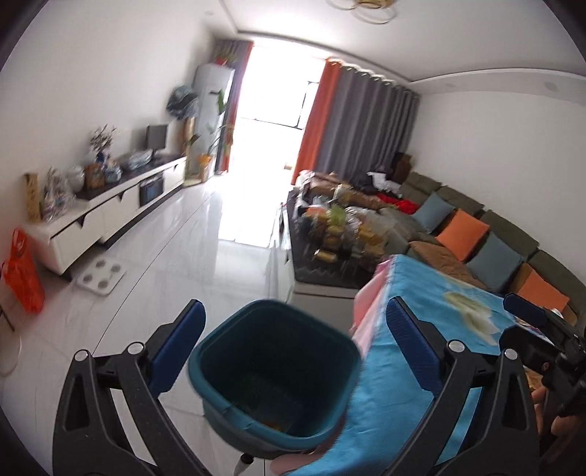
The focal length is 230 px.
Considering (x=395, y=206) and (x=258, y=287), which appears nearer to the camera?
(x=258, y=287)

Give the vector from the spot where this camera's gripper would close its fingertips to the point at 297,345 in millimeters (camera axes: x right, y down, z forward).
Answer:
(5, 143, 204)

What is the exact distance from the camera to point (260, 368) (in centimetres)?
37.9

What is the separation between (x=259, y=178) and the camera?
3942mm

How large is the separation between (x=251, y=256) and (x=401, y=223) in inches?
58.29

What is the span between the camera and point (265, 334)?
34.0cm

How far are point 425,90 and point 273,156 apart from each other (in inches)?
124.89

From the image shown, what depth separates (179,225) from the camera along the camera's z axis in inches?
73.19

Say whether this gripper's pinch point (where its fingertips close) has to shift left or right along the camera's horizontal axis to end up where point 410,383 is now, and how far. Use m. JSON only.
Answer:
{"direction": "right", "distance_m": 0.131}

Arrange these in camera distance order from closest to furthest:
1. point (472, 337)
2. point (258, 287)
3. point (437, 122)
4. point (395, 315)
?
point (395, 315), point (472, 337), point (258, 287), point (437, 122)

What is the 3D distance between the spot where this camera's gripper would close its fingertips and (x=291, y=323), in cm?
22.2

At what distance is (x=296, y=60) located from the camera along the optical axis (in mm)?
3104

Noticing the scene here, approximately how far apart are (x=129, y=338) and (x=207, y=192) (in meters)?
2.352

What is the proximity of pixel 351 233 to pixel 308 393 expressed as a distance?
0.909 metres

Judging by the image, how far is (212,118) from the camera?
293.7 cm

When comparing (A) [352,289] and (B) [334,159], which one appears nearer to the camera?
(A) [352,289]

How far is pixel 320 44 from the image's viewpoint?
255.4 cm

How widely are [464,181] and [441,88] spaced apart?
5.557 ft

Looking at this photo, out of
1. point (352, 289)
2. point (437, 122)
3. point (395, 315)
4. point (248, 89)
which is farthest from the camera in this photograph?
point (248, 89)

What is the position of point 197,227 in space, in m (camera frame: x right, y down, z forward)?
(-0.875, -0.080, 1.900)

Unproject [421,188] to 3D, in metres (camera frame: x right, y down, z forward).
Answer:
(1.775, -0.669, 2.751)

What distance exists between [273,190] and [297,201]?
187.3cm

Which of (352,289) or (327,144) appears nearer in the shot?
(352,289)

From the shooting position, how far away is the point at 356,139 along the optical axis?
3683 mm

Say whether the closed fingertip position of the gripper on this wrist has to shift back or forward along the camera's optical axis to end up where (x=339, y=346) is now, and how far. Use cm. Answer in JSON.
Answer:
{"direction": "forward", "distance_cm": 17.0}

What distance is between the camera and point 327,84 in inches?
125.39

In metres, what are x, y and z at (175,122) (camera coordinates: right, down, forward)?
(-1.704, -1.638, 2.604)
